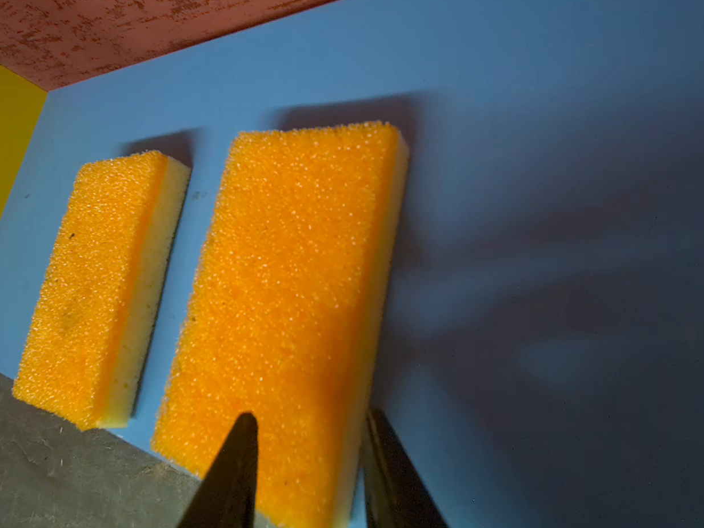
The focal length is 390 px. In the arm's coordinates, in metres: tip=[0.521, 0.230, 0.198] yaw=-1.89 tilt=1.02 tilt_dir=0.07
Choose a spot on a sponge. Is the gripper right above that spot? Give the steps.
Sponge: at (278, 343)
Where the gripper would land: (325, 433)
Gap right in the image ≈ -0.016 m
Gap up in the image ≈ 0.023 m
Image right, in the arm's axes = (cos(yaw), sin(yaw)) = (cos(-1.89), sin(-1.89)) = (-0.314, -0.949)
Image up, in the arm's axes = (-sin(yaw), cos(yaw)) = (0.949, -0.314)
Move = gap right * image right + gap up * image up = -0.016 * (-0.314, -0.949) + 0.023 * (0.949, -0.314) = (0.027, 0.008) m
Goal = tip + move = (0.521, 0.230) + (0.027, 0.008) = (0.548, 0.238) m
Distance to move = sqrt(0.027^2 + 0.008^2) = 0.028 m
Lined up (within 0.02 m)? 0.028 >= 0.02, so no
